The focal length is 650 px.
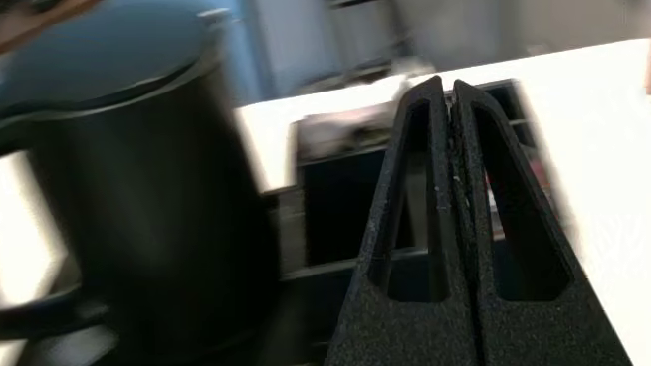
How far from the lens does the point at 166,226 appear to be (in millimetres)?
382

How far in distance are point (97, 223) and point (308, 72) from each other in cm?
149.9

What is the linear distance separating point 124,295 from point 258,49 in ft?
4.653

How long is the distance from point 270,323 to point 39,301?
0.450ft

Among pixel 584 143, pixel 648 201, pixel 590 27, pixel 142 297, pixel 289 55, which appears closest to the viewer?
pixel 142 297

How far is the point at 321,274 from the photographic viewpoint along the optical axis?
0.376 meters

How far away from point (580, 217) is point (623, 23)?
691mm

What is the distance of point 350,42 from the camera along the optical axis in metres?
1.656

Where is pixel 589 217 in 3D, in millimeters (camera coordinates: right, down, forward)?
(194, 25, 458)

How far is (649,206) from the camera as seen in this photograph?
0.453 meters

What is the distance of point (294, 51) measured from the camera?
70.18 inches

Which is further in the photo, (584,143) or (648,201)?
(584,143)

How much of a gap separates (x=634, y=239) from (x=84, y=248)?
352 millimetres

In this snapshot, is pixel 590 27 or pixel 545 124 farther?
pixel 590 27

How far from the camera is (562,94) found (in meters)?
0.577

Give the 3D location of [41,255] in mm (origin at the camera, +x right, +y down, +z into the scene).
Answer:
(-217, 54, 530)

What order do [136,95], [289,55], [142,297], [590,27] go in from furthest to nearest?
[289,55] → [590,27] → [142,297] → [136,95]

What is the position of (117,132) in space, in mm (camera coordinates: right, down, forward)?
(-103, -26, 340)

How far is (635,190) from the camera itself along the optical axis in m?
0.467

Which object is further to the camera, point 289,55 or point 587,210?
point 289,55

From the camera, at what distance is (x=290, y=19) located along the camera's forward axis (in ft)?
5.662

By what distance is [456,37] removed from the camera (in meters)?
1.763

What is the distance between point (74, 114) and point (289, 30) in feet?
4.809
